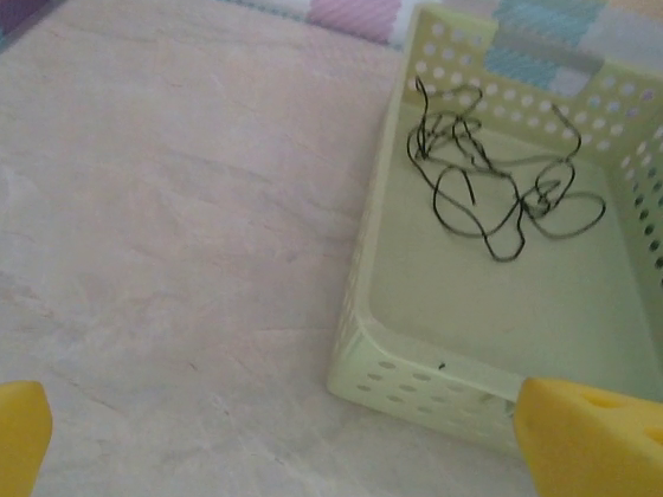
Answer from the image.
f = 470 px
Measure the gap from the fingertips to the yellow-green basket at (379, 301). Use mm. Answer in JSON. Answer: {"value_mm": 183}
